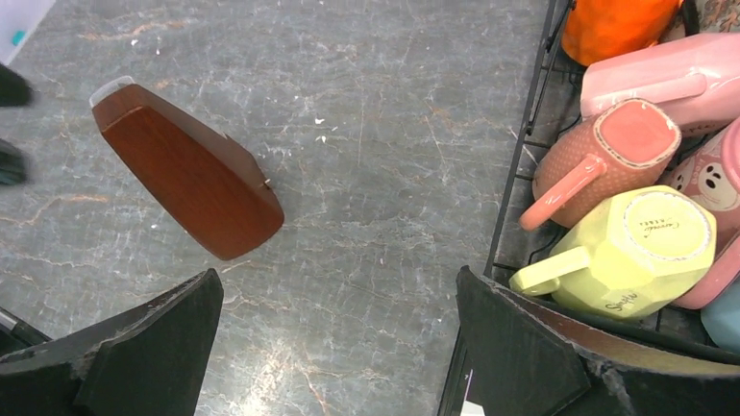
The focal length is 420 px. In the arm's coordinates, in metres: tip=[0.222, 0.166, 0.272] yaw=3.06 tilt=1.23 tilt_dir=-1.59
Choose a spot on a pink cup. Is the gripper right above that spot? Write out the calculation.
Pink cup: at (713, 175)
Spot straight below the gripper: (393, 340)
Error right in the image ≈ 0.222 m
Error up in the image ≈ 0.089 m
Image right, in the arm's axes = (cos(yaw), sin(yaw)) = (cos(3.06), sin(3.06)) = (-0.997, 0.082)
Image up, in the arm's axes = (-sin(yaw), cos(yaw)) = (-0.082, -0.997)
Move = error right * image right + error up * image up = 0.222 * (-0.997, 0.082) + 0.089 * (-0.082, -0.997) = (-0.229, -0.071) m
New position = tip + move = (0.222, 0.166) + (-0.229, -0.071) = (-0.007, 0.095) m
Distance to move = sqrt((-0.229)^2 + (-0.071)^2) = 0.240 m
Lined up (within 0.02 m)? 0.240 >= 0.02, so no
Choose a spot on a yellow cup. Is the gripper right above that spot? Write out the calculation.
Yellow cup: at (633, 255)
Spot straight below the gripper: (393, 340)
Error right in the image ≈ 0.160 m
Error up in the image ≈ 0.036 m
Image right, in the arm's axes = (cos(yaw), sin(yaw)) = (cos(3.06), sin(3.06)) = (-0.997, 0.082)
Image up, in the arm's axes = (-sin(yaw), cos(yaw)) = (-0.082, -0.997)
Move = error right * image right + error up * image up = 0.160 * (-0.997, 0.082) + 0.036 * (-0.082, -0.997) = (-0.162, -0.023) m
New position = tip + move = (0.222, 0.166) + (-0.162, -0.023) = (0.060, 0.143) m
Distance to move = sqrt((-0.162)^2 + (-0.023)^2) = 0.164 m
Lined up (within 0.02 m)? 0.164 >= 0.02, so no
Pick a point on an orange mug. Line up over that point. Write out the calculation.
Orange mug: at (605, 160)
Spot straight below the gripper: (393, 340)
Error right in the image ≈ 0.162 m
Error up in the image ≈ 0.108 m
Image right, in the arm's axes = (cos(yaw), sin(yaw)) = (cos(3.06), sin(3.06)) = (-0.997, 0.082)
Image up, in the arm's axes = (-sin(yaw), cos(yaw)) = (-0.082, -0.997)
Move = error right * image right + error up * image up = 0.162 * (-0.997, 0.082) + 0.108 * (-0.082, -0.997) = (-0.170, -0.094) m
New position = tip + move = (0.222, 0.166) + (-0.170, -0.094) = (0.052, 0.072) m
Distance to move = sqrt((-0.170)^2 + (-0.094)^2) = 0.194 m
Already lined up (within 0.02 m)? 0.194 >= 0.02, so no
